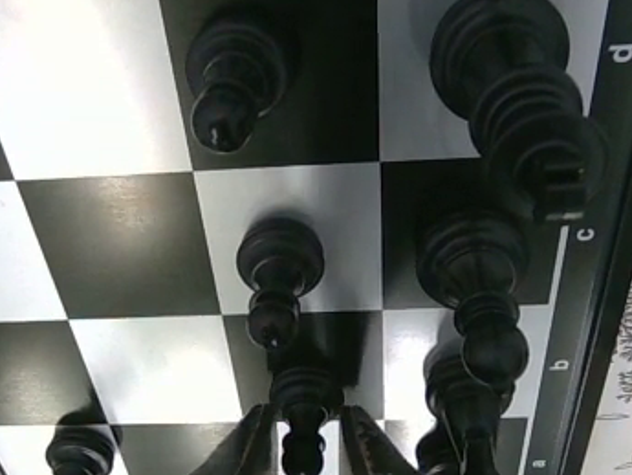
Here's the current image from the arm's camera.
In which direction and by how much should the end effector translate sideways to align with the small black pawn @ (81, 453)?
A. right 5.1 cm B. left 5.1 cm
B
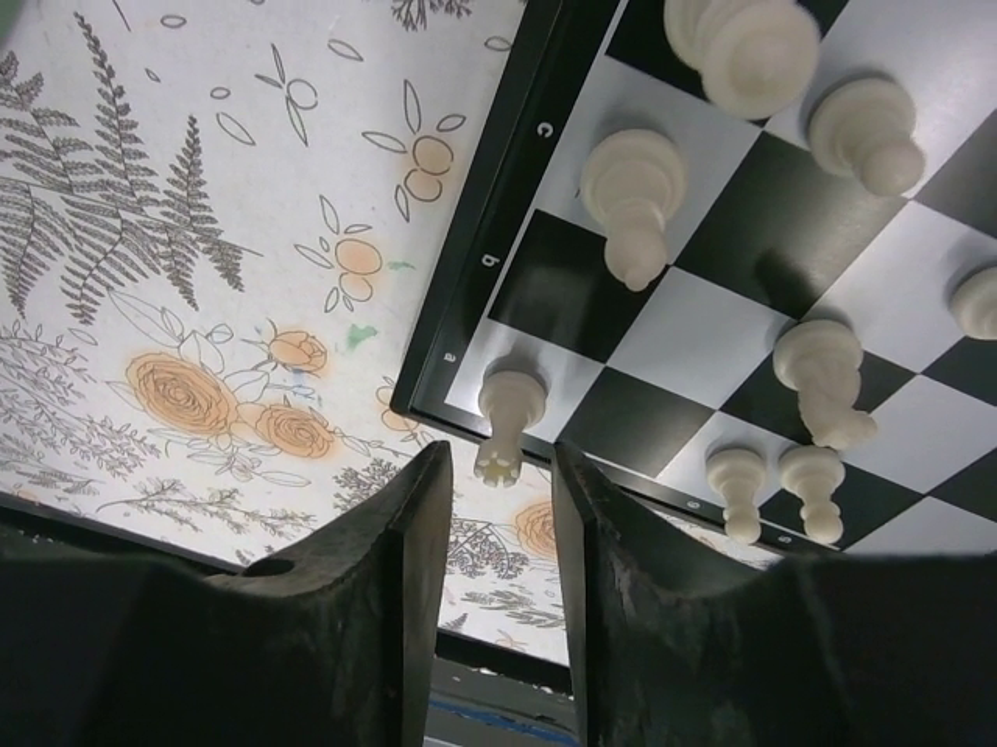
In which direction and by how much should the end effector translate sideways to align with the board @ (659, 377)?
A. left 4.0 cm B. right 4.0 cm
B
